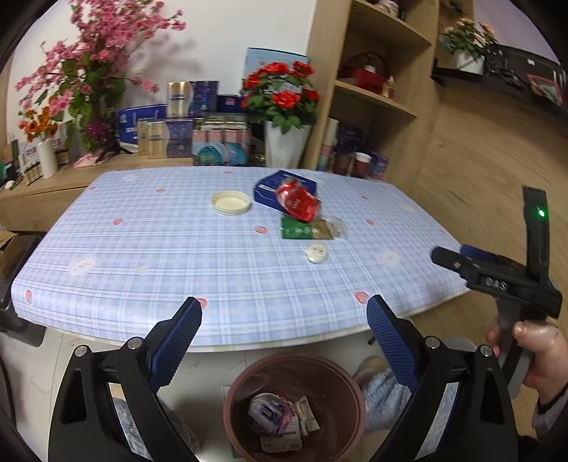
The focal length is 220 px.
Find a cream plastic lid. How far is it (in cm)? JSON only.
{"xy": [227, 203], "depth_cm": 50.2}
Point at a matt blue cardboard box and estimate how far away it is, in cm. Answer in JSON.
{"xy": [265, 189], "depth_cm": 50.1}
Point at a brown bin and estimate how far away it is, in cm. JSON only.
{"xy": [334, 395], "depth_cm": 38.7}
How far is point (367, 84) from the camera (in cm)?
75.3
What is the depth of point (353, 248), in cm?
44.4
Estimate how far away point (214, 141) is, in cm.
66.0
